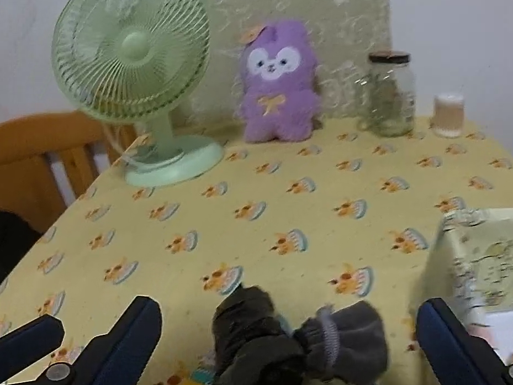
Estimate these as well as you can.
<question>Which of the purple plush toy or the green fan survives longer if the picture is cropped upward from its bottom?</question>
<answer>the green fan</answer>
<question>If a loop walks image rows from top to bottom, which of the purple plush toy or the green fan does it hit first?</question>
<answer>the green fan</answer>
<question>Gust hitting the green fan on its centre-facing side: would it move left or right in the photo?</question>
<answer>left</answer>
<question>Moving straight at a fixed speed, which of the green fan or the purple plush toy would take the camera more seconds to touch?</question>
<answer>the purple plush toy</answer>
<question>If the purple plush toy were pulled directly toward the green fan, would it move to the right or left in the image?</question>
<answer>left</answer>
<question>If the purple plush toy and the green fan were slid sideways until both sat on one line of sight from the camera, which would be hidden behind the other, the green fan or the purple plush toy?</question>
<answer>the purple plush toy</answer>
